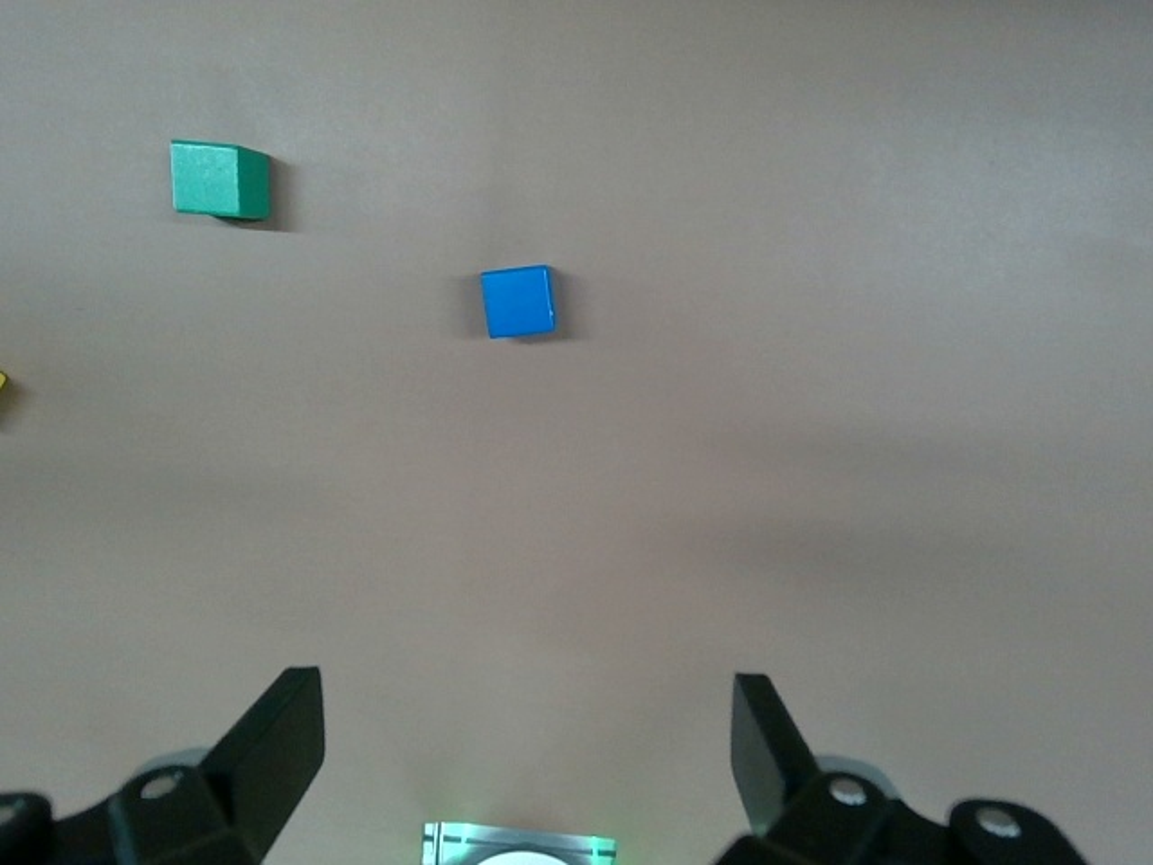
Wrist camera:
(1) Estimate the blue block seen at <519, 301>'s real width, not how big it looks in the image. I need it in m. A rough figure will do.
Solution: 0.05 meters
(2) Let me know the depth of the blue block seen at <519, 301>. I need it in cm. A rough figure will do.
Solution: 52 centimeters
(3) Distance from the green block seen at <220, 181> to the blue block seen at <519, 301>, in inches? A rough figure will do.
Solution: 9 inches
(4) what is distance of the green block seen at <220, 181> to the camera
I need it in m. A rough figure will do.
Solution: 0.50 meters
